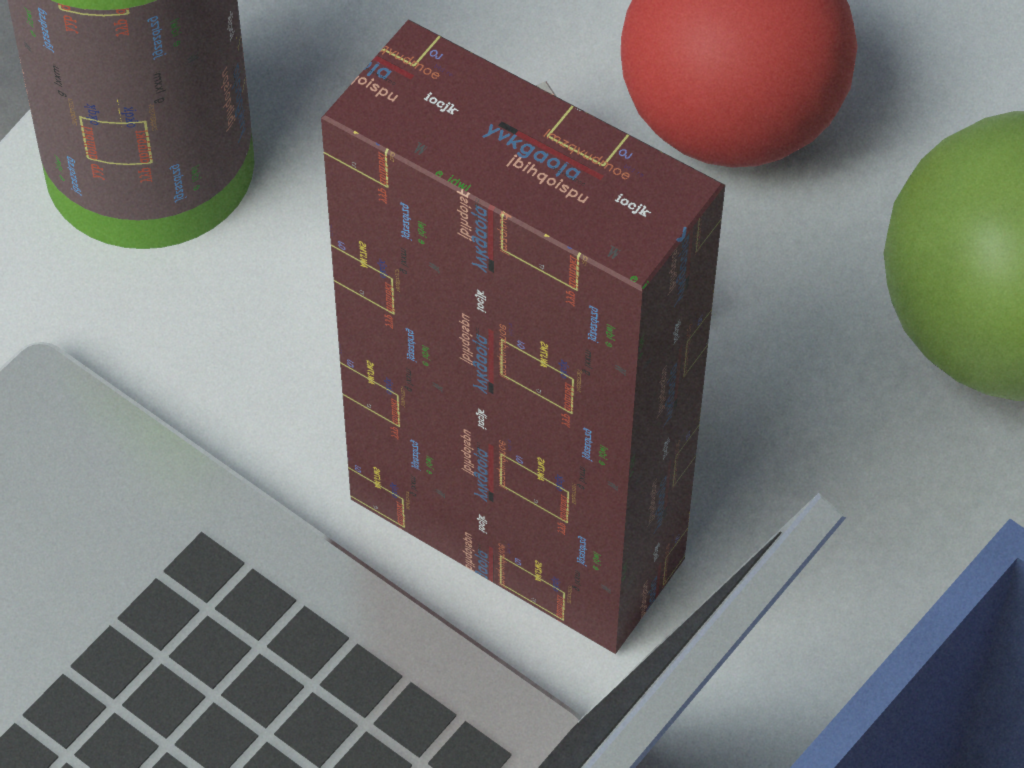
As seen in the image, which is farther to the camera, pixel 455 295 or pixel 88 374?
pixel 88 374

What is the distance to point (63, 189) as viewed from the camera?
90.2 cm

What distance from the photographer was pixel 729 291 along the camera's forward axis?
90.4 cm

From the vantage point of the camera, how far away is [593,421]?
74.6 cm

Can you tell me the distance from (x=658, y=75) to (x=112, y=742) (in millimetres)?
255

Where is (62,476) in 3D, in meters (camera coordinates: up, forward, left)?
(-0.026, 0.854, 0.128)

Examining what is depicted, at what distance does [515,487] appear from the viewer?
0.797 meters

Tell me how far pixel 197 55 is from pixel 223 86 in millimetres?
24

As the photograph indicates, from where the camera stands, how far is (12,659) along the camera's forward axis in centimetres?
82.2

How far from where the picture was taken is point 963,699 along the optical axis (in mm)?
705

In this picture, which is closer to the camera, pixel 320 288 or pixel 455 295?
pixel 455 295

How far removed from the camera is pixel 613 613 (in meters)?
0.818

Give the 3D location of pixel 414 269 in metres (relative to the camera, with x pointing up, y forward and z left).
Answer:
(0.028, 0.742, 0.024)

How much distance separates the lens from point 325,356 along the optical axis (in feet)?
2.923

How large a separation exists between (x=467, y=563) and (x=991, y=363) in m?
0.158

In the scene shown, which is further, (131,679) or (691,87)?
(691,87)

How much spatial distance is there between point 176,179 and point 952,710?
12.05 inches
